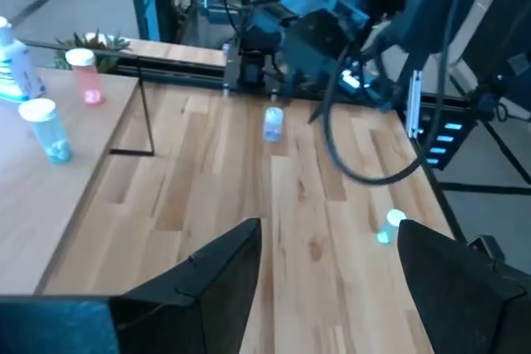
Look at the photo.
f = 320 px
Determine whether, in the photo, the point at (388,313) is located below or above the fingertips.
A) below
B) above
A
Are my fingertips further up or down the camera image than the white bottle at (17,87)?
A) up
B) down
B
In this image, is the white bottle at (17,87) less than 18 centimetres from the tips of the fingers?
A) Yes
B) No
B
